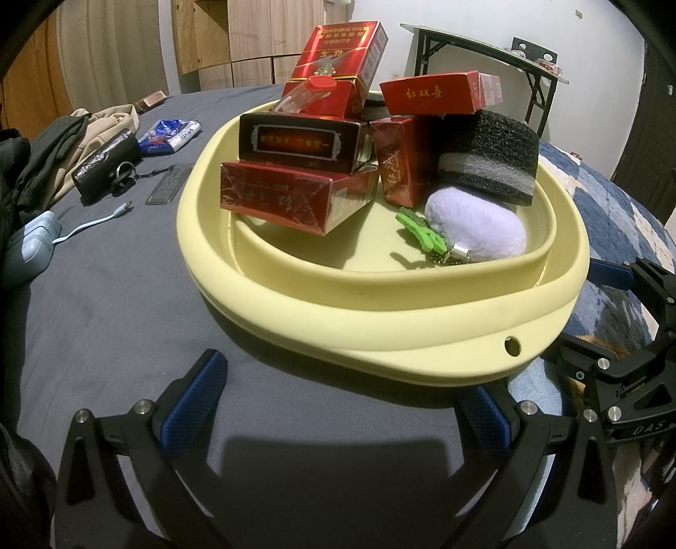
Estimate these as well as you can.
Operator: From where the camera stands, is point (380, 360) or point (399, 121) closer? Use a full sentence.
Robot: Weighing point (380, 360) against point (399, 121) for camera distance, the nearer is point (380, 360).
Operator: Tell me the distance from the viewpoint to point (313, 190). Use a full sentence.
Robot: The depth at point (313, 190) is 92 millimeters.
Operator: Is point (259, 300) farther from the camera than point (426, 88), or is it the other way around? Use a full sentence.
Robot: Of point (259, 300) and point (426, 88), the one farther from the camera is point (426, 88).
Operator: Report the depth value at point (496, 329). Use a full sentence.
Robot: Looking through the camera, point (496, 329) is about 70 millimeters away.
Operator: what depth is point (515, 328) at
Use a full sentence.
Robot: From the viewpoint of this photo, point (515, 328) is 70 millimeters away.
